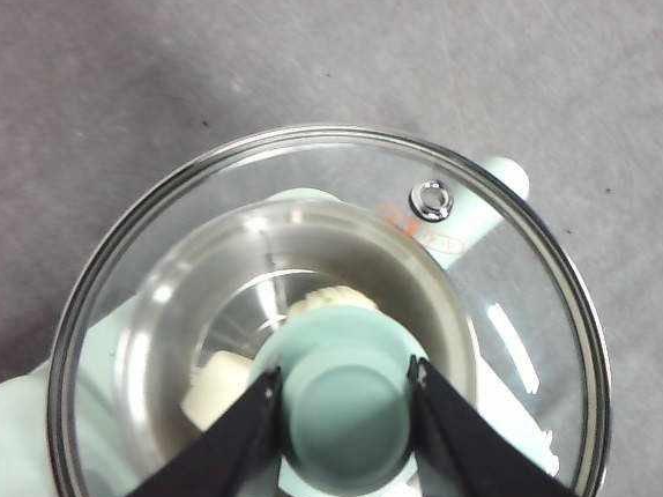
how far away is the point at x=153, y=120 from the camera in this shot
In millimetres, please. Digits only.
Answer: 393
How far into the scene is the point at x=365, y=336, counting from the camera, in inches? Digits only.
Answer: 4.7
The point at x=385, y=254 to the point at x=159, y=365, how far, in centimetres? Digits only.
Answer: 8.1
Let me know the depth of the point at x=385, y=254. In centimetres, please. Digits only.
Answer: 17.7
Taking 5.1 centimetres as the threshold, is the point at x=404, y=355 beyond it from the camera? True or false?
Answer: True.
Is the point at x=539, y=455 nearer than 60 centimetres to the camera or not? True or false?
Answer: True.
